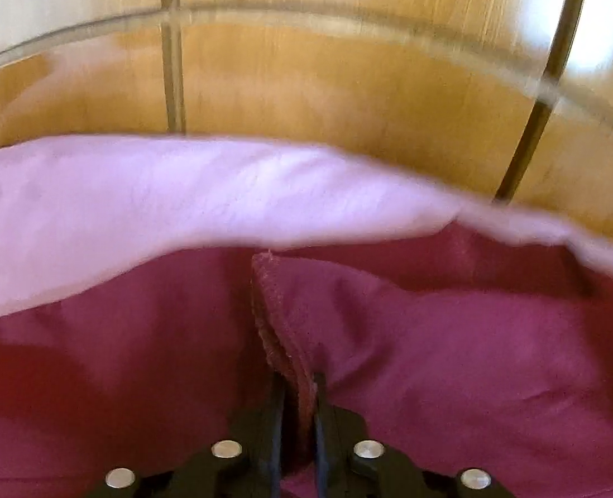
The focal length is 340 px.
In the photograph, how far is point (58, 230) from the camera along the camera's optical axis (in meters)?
0.20

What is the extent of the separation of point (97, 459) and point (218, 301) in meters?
0.10

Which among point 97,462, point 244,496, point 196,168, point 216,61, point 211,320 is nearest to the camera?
point 244,496

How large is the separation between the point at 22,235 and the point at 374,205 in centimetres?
27.3

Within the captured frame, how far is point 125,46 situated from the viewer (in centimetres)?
29.7

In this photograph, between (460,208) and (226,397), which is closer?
(226,397)

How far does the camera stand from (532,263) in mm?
200

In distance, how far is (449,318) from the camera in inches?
5.66

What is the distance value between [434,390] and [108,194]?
0.26 meters

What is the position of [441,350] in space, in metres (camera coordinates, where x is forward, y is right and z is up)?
(0.139, 0.061, -0.044)

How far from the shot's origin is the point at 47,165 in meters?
0.26

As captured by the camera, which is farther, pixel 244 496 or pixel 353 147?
pixel 353 147

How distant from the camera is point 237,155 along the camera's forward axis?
0.939ft

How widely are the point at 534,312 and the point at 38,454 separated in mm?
255

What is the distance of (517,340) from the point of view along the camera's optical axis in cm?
14.3

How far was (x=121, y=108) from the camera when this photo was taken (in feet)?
1.14

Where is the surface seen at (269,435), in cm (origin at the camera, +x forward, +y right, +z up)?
(7.7, -0.9, -4.7)

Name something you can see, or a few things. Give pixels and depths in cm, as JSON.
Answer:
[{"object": "pale pink sheet", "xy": [77, 216], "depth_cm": 21.4}, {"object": "dark magenta garment", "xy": [496, 350], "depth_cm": 14.0}]
